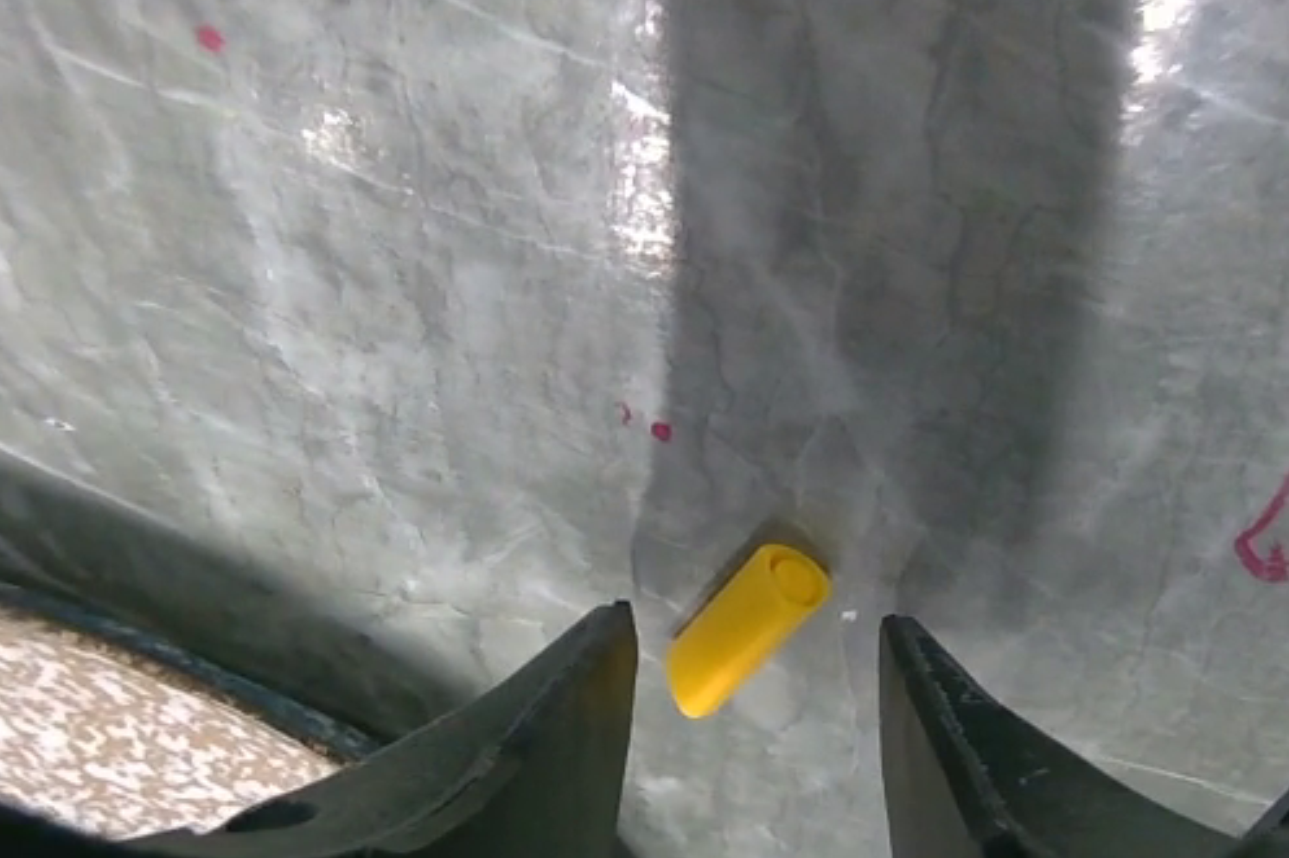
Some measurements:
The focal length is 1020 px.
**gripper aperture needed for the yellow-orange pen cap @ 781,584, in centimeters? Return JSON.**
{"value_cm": 1.2}

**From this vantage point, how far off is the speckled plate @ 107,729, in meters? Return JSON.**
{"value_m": 0.188}

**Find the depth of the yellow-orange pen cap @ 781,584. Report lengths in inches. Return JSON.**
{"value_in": 5.7}

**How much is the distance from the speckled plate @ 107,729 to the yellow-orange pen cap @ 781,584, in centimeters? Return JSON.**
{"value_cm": 13.8}

